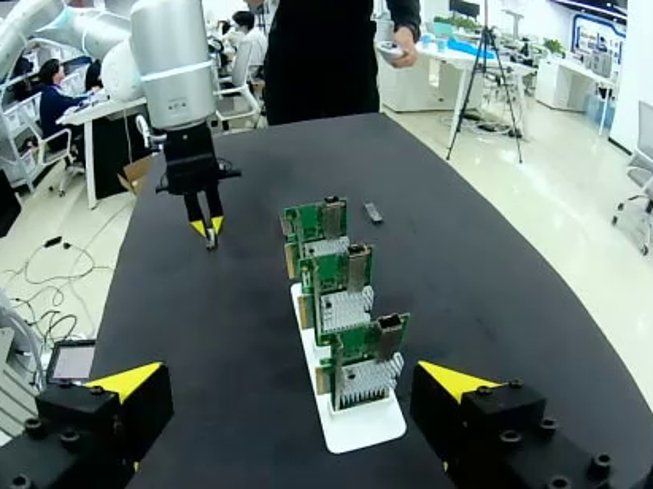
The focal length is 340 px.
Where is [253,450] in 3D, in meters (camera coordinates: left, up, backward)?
(0.069, -0.202, -0.280)

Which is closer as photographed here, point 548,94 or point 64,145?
point 64,145

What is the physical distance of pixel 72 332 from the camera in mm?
1248

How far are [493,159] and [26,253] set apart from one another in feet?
12.08

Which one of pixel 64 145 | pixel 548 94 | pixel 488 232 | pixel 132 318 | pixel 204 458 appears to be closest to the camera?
pixel 204 458

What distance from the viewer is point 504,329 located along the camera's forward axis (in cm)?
36.6

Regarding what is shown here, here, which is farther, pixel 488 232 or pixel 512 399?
pixel 488 232

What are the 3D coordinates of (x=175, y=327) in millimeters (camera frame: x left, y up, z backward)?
(197, -109, -400)

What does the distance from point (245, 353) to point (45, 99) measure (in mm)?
3021

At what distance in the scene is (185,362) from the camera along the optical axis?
0.36 m

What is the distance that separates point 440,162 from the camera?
0.68m

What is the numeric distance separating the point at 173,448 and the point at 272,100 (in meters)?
1.01

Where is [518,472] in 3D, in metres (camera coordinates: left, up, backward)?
(-0.043, -0.049, -0.052)

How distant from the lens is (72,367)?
74.1 cm

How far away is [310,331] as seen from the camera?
15.29 inches

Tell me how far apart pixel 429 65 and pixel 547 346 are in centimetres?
319.1

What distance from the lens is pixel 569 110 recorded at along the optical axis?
370.3cm

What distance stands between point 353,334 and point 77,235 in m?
2.38

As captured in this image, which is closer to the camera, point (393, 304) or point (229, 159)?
point (393, 304)

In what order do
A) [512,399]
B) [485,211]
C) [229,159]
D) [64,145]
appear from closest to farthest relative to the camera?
1. [512,399]
2. [485,211]
3. [229,159]
4. [64,145]

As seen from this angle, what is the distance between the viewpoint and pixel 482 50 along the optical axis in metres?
2.07

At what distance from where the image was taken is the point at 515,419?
0.07 meters

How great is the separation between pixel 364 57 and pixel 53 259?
2163mm
